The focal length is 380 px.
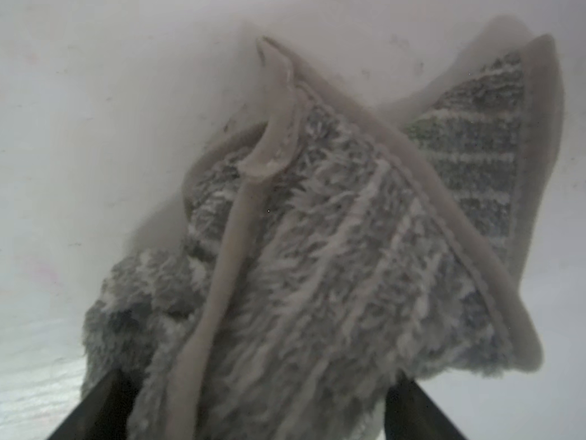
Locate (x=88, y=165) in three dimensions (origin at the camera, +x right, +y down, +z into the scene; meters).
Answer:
(-0.062, -0.015, 0.105)

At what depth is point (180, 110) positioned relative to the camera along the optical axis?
0.355ft

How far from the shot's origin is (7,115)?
0.097 m

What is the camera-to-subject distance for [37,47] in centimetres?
9.5

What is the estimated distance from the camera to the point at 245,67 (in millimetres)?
110

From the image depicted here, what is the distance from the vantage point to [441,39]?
0.406 feet

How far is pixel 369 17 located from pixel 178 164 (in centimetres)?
7.4

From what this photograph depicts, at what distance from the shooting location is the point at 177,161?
11.1 cm

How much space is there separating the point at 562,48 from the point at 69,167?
16.6cm

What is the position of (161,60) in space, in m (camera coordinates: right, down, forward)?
(-0.039, -0.044, 0.104)

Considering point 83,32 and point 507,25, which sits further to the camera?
point 507,25

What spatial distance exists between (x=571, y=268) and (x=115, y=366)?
0.519 feet

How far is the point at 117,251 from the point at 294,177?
63 millimetres

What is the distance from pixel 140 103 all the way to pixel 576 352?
0.180 meters

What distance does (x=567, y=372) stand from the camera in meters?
0.164

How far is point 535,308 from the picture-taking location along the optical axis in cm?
15.4

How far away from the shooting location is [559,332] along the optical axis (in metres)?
0.159

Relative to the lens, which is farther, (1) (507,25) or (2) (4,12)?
(1) (507,25)

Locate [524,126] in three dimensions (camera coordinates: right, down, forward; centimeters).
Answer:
(6.8, -2.7, 12.0)

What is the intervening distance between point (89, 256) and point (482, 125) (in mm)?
125
